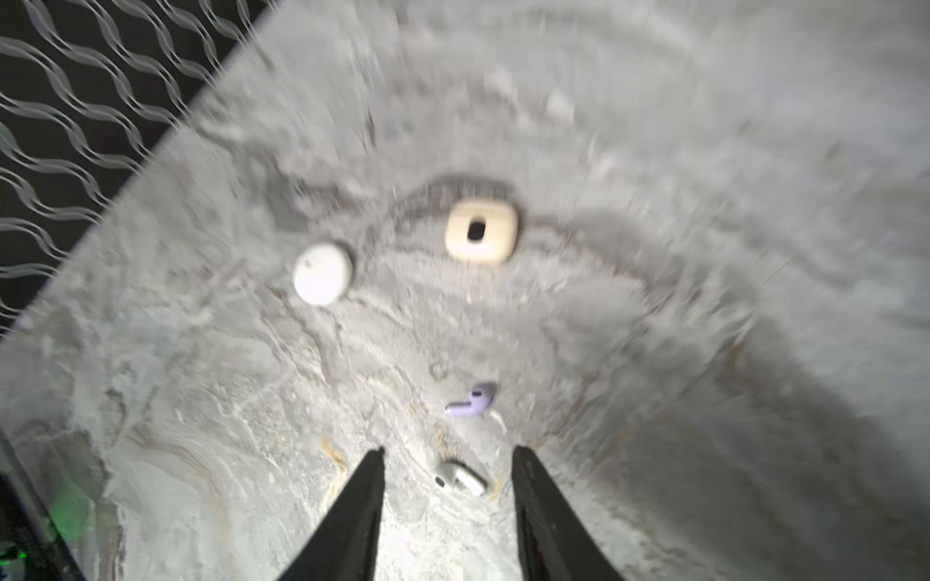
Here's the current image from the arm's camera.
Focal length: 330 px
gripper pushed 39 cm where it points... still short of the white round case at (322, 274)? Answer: No
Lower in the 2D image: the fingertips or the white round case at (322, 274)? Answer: The fingertips
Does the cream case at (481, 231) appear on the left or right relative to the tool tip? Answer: Right
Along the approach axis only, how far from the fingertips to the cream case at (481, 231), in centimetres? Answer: Roughly 16.3 cm
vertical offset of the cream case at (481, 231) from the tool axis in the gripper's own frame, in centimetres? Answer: 1.2 cm up
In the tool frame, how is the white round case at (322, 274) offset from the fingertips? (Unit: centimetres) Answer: 9.8 cm to the left; 2.4 cm down; 17.4 cm forward
